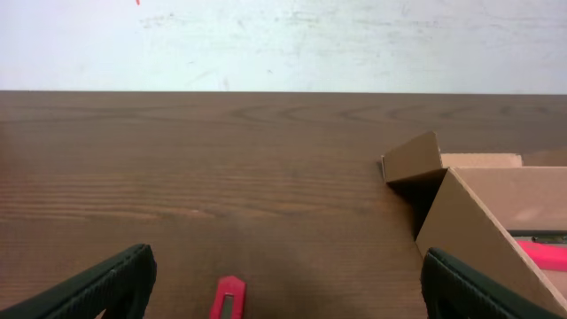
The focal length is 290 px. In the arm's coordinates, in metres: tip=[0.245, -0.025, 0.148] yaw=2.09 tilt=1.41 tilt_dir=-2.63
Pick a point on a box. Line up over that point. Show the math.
Box: pixel (497, 193)
Going straight down, the gripper lands: below the image
Gap right in the image ~ 0.200 m
Gap up in the image ~ 0.141 m
Image right, in the arm's axes = (cos(yaw), sin(yaw)) = (cos(2.09), sin(2.09)) = (-0.496, 0.868)
Image up, in the arm's axes = (-sin(yaw), cos(yaw)) = (-0.868, -0.496)
Move = gap right * image right + gap up * image up = 0.200 * (-0.496, 0.868) + 0.141 * (-0.868, -0.496) = (-0.222, 0.104) m
New position = tip + move = (0.245, -0.025) + (-0.222, 0.104) = (0.023, 0.079) m
Length of the move = sqrt((-0.222)**2 + 0.104**2) = 0.245 m
Lined up to begin with (within 0.02 m)? 0.245 >= 0.02, so no
